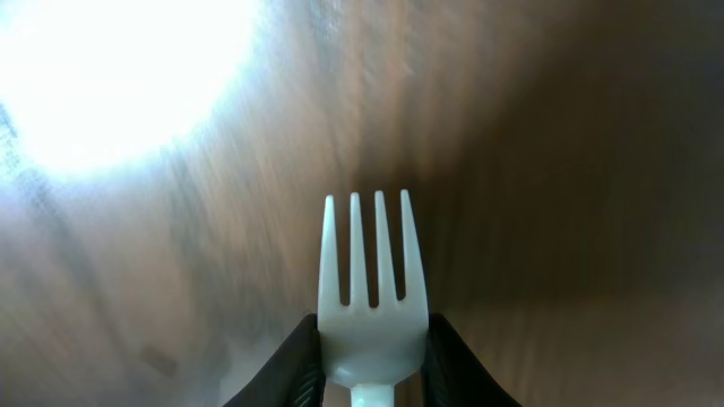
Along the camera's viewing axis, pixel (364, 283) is 3.2 in out.
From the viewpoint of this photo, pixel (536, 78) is 2.9 in away.
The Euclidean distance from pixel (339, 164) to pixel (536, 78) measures 1.8 in.
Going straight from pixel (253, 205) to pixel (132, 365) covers 3.1 in.
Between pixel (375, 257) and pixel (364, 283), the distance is 0.4 in.
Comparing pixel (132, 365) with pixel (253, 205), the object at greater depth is pixel (132, 365).
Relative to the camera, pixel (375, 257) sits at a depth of 3.5 in.
